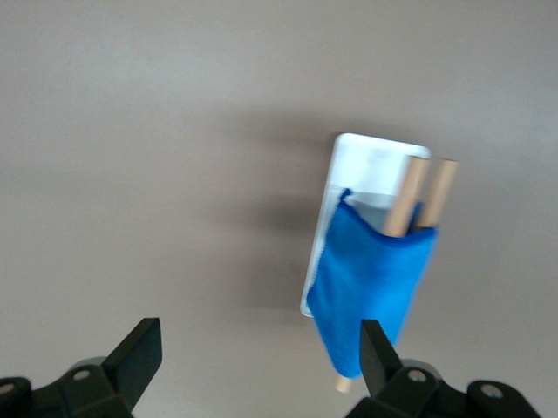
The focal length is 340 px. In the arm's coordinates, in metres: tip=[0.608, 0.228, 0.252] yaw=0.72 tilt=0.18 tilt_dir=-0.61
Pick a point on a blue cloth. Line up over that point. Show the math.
Blue cloth: at (370, 270)
Spot straight below the gripper: (264, 210)
Offset right in the picture ≈ 0.093 m
Offset up in the picture ≈ -0.024 m
Picture right, in the arm's axes = (cos(yaw), sin(yaw)) = (cos(0.72), sin(0.72)) = (0.752, 0.659)
Picture up, in the arm's axes = (-sin(yaw), cos(yaw)) = (-0.659, 0.752)
Move = offset right × picture right + offset up × picture up = 0.093 × (0.752, 0.659) + (-0.024) × (-0.659, 0.752) = (0.086, 0.043) m
Goal = tip + move = (0.608, 0.228) + (0.086, 0.043) = (0.694, 0.271) m
Distance to move = √(0.086² + 0.043²) = 0.096 m
Lined up to begin with (within 0.02 m)? 0.096 ≥ 0.02, so no
